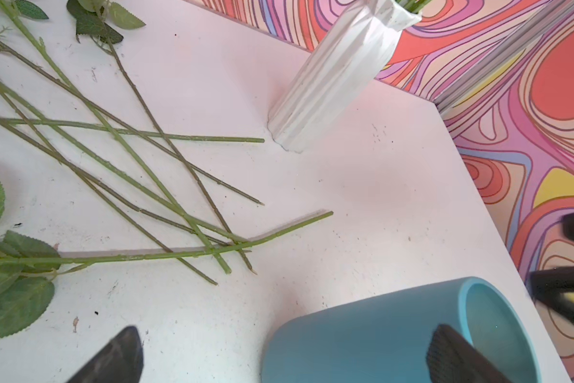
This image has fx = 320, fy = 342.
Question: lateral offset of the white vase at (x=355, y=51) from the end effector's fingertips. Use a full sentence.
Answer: In the left-right direction, the white vase at (x=355, y=51) is displaced from the claw by 8.1 cm right.

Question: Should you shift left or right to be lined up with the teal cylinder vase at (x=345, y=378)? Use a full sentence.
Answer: Relative to the end effector, the teal cylinder vase at (x=345, y=378) falls on the right.

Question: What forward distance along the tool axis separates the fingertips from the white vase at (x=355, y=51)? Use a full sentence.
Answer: The white vase at (x=355, y=51) lies ahead of the gripper tips, along the gripper axis, by 31.9 cm.

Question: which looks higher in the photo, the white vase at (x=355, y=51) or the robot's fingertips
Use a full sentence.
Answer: The white vase at (x=355, y=51) is higher in the photo.

